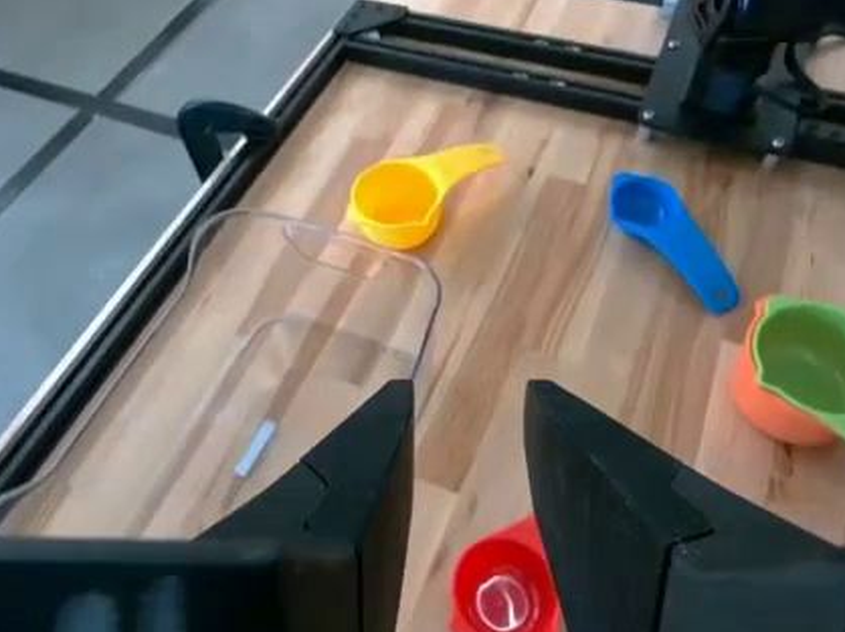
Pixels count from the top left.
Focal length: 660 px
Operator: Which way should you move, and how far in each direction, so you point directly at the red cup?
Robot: 0.039 meters right; 0.228 meters down.
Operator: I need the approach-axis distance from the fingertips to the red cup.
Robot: 0.197 meters.
